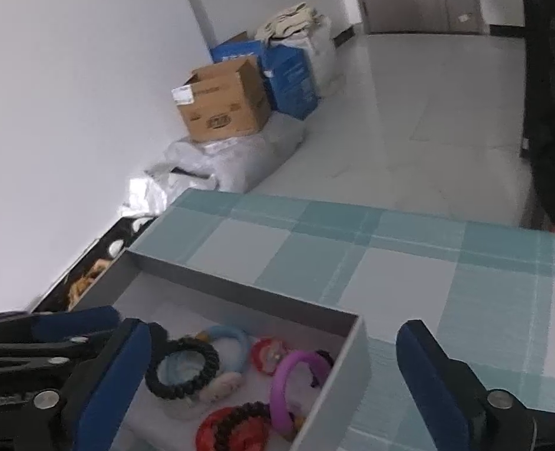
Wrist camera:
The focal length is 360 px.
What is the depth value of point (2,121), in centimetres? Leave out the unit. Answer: 74.9
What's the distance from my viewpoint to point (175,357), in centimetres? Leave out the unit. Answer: 22.7
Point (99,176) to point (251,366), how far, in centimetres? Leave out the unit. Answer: 101.5
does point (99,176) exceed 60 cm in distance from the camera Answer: yep
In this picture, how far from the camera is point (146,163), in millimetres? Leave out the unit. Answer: 1172
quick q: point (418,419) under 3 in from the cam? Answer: nope
